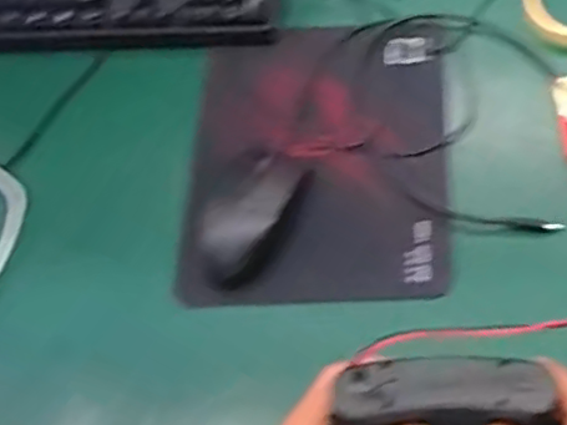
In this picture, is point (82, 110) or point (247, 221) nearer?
point (247, 221)

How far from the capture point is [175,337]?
595 millimetres

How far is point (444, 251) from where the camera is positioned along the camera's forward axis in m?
0.57

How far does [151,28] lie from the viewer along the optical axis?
706 millimetres

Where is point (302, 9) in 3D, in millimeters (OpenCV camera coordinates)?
(18, -183, 681)

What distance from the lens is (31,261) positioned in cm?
64.7

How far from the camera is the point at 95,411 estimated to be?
585 millimetres

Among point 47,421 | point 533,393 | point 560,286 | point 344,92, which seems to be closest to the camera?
point 533,393

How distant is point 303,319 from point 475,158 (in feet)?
0.62

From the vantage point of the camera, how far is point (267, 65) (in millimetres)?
675

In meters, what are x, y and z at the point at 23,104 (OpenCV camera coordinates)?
(-0.218, -0.095, 0.712)

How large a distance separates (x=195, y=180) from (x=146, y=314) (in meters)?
0.11

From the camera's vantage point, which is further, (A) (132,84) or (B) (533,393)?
(A) (132,84)

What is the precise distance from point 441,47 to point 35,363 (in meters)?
0.41

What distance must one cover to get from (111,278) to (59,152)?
13.4 cm

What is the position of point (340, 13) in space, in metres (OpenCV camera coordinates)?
(0.053, -0.182, 0.683)

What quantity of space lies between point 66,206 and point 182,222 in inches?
3.89

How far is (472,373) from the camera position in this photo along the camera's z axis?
0.42 meters

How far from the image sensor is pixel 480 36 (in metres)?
0.65

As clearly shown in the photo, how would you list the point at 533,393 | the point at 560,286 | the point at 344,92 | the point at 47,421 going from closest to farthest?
the point at 533,393
the point at 560,286
the point at 47,421
the point at 344,92

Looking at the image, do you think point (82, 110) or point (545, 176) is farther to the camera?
point (82, 110)

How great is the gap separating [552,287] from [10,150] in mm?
468

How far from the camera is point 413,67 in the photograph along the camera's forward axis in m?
0.65
